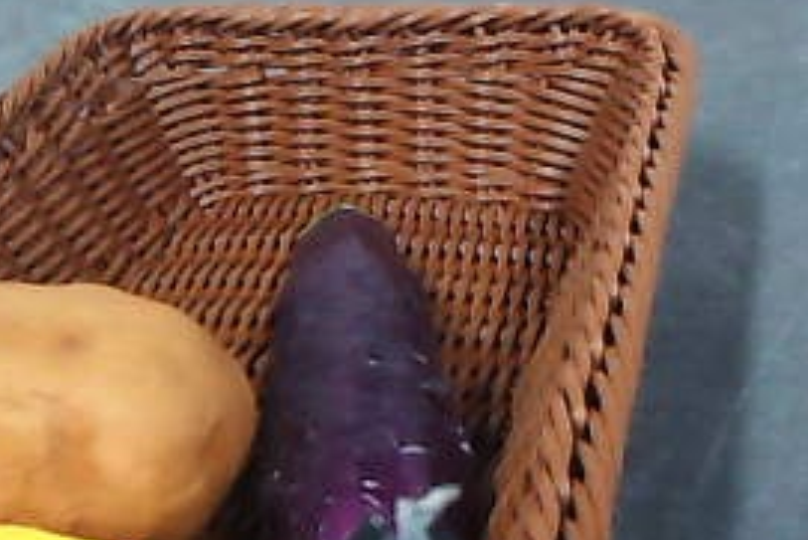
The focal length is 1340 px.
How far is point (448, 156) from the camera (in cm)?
41.5
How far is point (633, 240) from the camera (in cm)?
30.0
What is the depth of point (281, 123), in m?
0.427
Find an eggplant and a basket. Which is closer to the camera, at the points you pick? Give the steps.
Eggplant: pixel (365, 434), depth ≈ 25.7 cm
Basket: pixel (159, 159), depth ≈ 42.5 cm
Compare the depths: 25.7 < 42.5
Answer: eggplant
